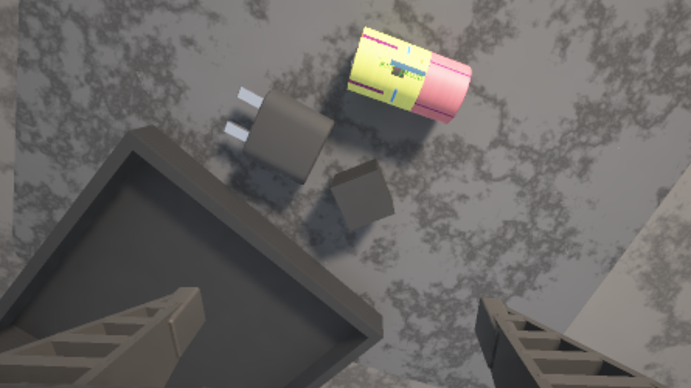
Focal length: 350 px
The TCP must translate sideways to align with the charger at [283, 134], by 4.2 cm left.
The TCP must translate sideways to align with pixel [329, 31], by 1.6 cm left.
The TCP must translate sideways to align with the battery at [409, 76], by 2.8 cm right.
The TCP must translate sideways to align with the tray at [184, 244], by 12.5 cm left.
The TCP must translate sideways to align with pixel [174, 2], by 10.2 cm left.
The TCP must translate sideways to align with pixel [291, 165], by 3.9 cm left.
